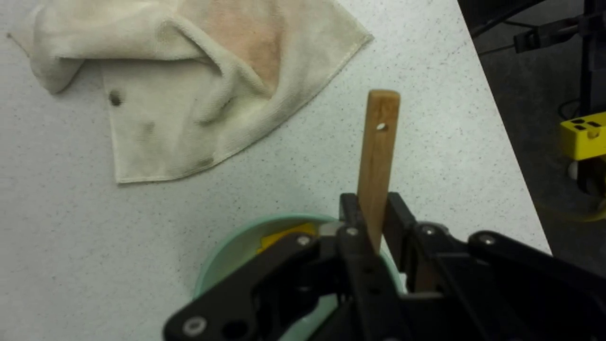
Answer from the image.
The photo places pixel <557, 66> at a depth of 1143 millimetres.
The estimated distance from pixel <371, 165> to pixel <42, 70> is 295 millimetres.
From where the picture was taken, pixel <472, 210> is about 343 millimetres away.
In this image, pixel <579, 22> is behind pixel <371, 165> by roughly 191 millimetres.
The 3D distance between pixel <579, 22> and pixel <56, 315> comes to 625 millimetres.
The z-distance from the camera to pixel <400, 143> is 332 millimetres.
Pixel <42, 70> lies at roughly 291 millimetres from the camera.
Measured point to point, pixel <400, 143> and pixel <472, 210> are 100 millimetres apart.
